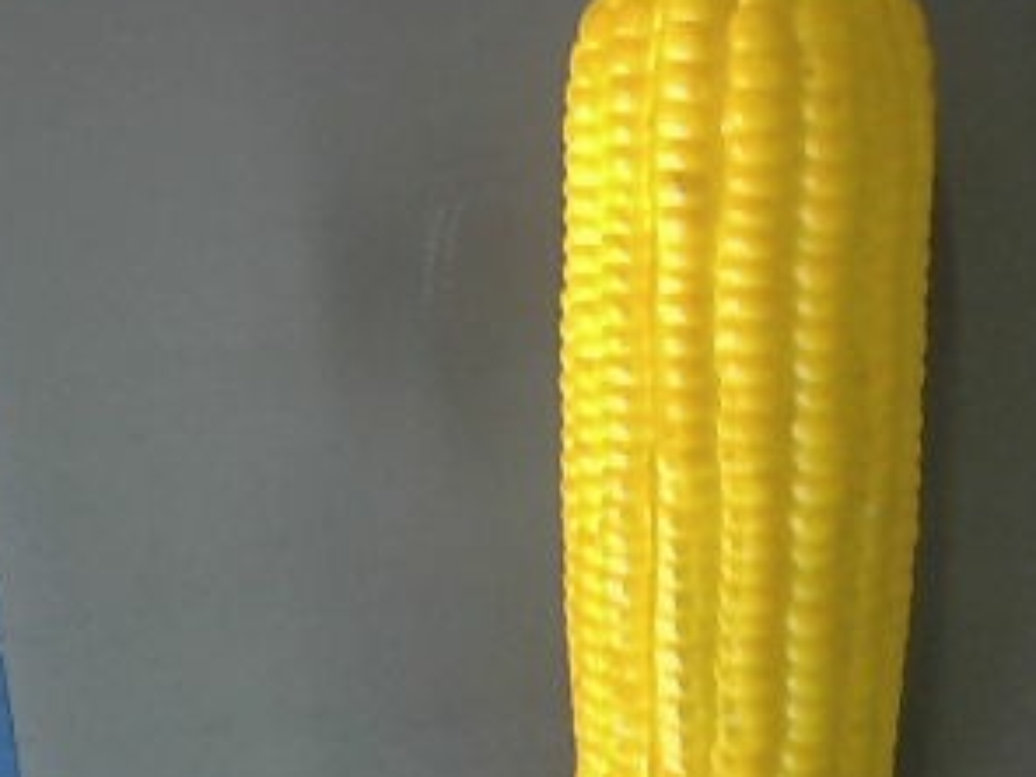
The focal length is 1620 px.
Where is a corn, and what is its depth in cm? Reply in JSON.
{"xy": [747, 103], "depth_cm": 20.3}
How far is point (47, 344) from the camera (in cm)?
25.0
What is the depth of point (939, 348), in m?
0.249
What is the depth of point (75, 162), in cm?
24.7
